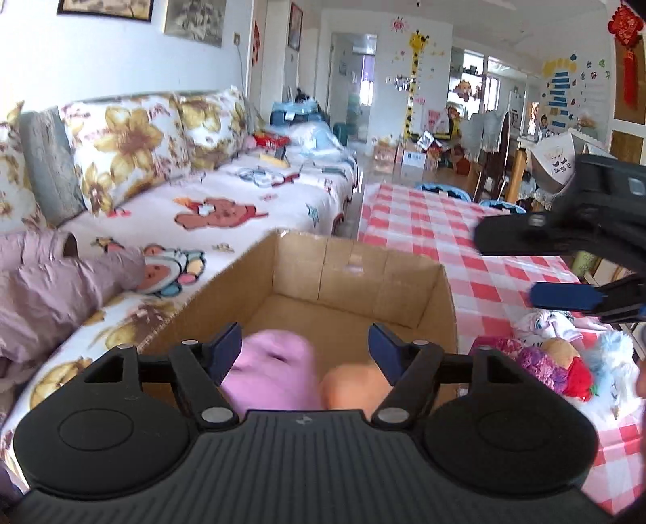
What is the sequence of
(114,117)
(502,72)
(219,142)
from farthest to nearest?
(502,72) > (219,142) > (114,117)

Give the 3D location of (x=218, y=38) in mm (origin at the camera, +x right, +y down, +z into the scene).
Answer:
(-538, -1341, 1425)

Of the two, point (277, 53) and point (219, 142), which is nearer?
point (219, 142)

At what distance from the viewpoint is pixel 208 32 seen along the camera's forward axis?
52.08 inches

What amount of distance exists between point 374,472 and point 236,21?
7.282 ft

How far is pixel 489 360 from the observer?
0.078 m

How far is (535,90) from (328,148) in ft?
14.905

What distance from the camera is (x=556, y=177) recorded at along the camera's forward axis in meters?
1.354

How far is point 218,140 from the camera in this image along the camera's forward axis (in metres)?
1.301

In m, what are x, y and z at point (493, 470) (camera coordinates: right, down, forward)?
(0.035, 0.040, 0.037)

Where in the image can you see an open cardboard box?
[355, 278]

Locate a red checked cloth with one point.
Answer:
[436,226]

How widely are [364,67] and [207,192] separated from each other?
13.137 feet

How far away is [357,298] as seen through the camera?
39.0 cm

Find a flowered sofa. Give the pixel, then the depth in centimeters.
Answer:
(162,202), 93.3 centimeters

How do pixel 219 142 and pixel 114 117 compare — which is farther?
pixel 219 142

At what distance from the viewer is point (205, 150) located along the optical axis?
1261 millimetres

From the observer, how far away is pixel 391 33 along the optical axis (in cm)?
313.6

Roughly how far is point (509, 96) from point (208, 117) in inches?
190.65

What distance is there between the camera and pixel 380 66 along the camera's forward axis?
3.520 metres
